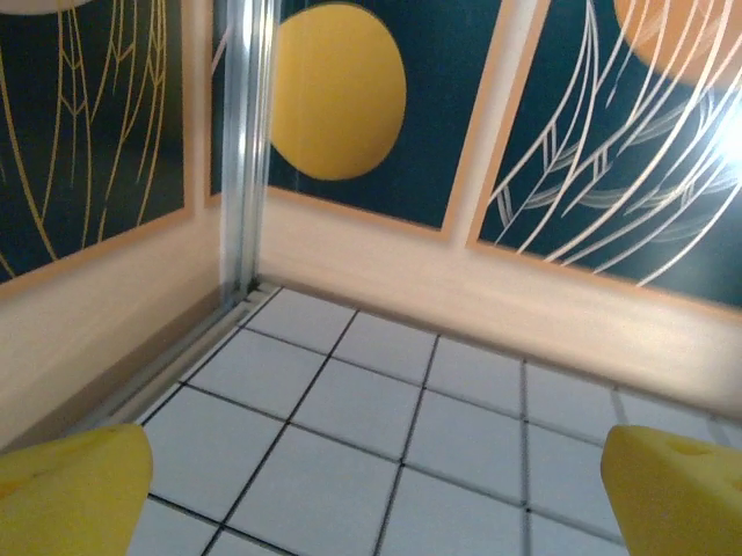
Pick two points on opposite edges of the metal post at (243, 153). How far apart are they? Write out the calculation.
True size: about 5.2 cm
Endpoints: (223, 153), (269, 154)
Size in pixels = sqrt((269 - 223)^2 + (154 - 153)^2) = 46 px
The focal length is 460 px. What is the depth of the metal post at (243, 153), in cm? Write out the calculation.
Depth = focal length * true size / size in pixels = 460 * 5.2 / 46 = 52.0 cm
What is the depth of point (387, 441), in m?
0.385
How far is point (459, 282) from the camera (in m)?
0.534
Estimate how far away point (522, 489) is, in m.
0.364
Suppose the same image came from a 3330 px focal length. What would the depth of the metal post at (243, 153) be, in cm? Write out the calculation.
Depth = focal length * true size / size in pixels = 3330 * 5.2 / 46 = 376.4 cm
